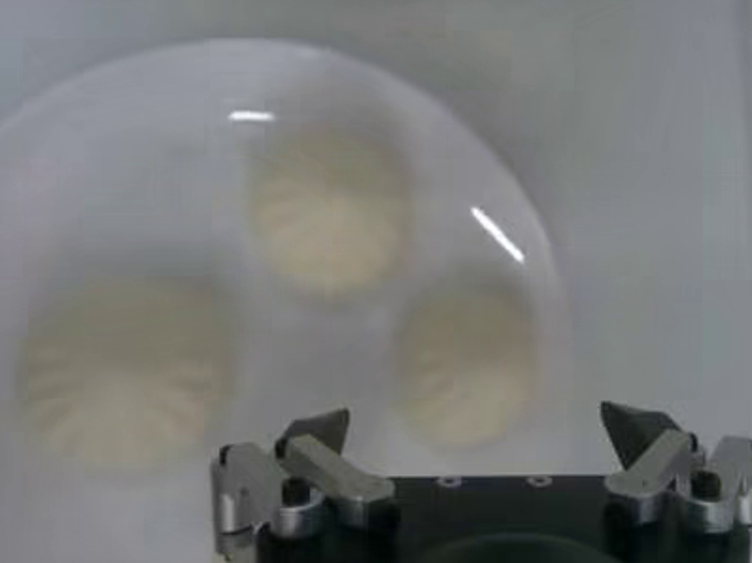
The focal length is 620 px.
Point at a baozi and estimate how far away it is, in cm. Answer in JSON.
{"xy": [465, 358], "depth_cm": 34.2}
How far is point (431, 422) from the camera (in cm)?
33.2
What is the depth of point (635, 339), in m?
0.408
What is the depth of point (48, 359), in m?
0.259
